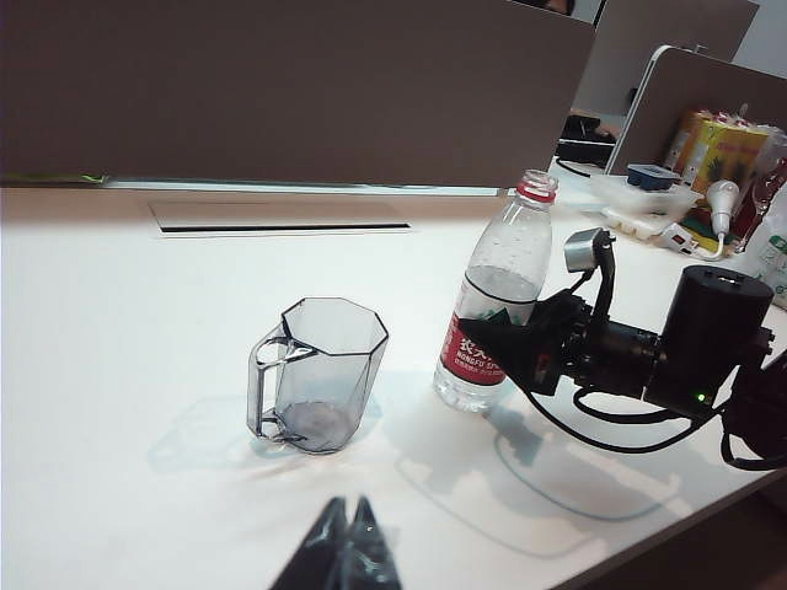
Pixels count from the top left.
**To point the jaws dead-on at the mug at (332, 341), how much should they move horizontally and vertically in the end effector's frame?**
left 5.3 cm and down 17.6 cm

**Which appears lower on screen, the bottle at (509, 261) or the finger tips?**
the finger tips

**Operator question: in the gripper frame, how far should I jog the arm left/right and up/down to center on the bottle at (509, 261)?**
right 9.4 cm and down 12.1 cm

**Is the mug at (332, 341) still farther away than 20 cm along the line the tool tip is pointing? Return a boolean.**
true

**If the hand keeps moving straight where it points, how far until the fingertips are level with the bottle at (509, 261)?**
35.9 cm

